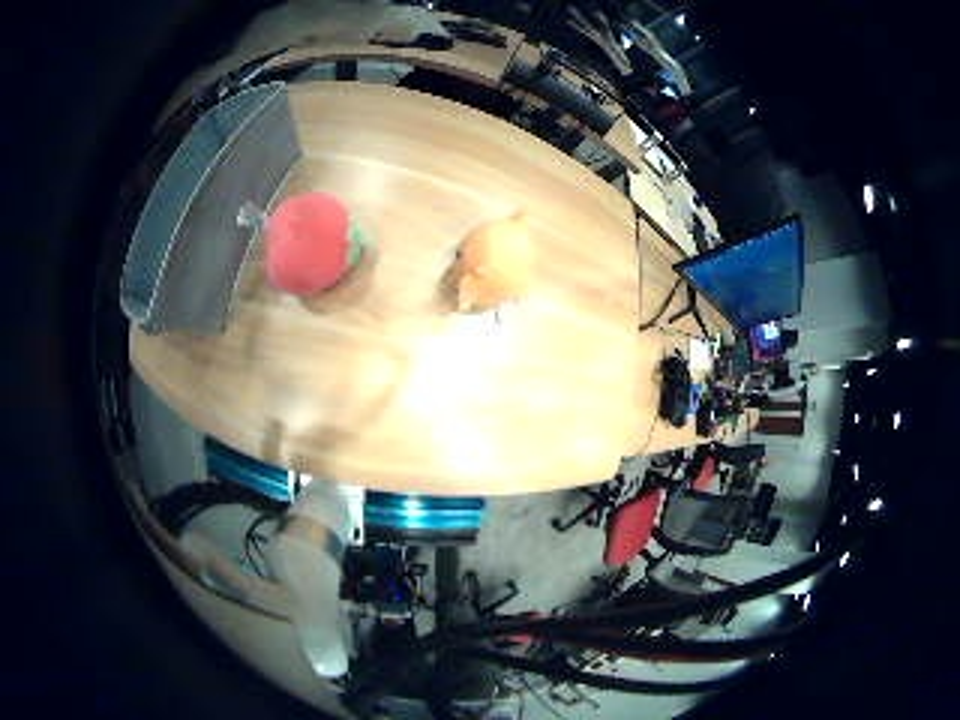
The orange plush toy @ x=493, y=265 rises twelve centimetres from the tabletop.
